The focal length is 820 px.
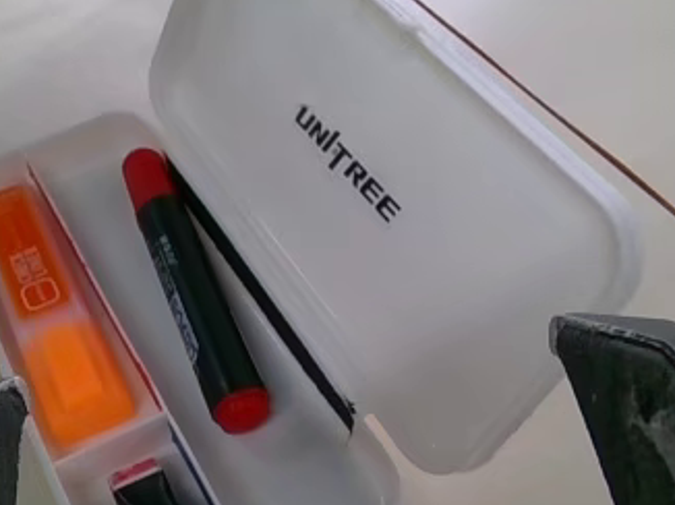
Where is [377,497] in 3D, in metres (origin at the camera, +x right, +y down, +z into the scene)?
(0.012, 0.071, 0.234)

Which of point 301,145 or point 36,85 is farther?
point 36,85

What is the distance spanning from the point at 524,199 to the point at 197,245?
115 millimetres

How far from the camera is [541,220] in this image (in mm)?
204

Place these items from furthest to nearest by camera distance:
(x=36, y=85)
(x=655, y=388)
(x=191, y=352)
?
(x=36, y=85), (x=191, y=352), (x=655, y=388)

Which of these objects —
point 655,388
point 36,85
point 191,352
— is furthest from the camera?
point 36,85

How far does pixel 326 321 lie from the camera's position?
0.248 metres

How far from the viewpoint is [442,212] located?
0.224m

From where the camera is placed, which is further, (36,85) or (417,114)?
(36,85)

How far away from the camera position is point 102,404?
233mm

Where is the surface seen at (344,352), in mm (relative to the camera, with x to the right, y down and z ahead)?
(2, 30, 242)

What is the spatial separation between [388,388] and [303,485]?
1.51 inches

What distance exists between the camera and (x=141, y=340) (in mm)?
264

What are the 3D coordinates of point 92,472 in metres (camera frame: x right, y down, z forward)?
(-0.072, 0.065, 0.230)

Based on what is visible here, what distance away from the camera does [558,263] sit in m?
0.200

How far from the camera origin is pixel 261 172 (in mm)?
275

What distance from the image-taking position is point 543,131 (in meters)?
0.204

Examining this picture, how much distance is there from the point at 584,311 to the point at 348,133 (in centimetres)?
9.1

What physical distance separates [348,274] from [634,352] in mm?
160

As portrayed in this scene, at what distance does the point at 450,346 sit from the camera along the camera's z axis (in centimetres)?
21.8

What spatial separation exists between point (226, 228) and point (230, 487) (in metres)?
0.090

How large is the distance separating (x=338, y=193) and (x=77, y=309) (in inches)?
3.56

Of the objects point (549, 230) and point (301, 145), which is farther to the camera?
point (301, 145)
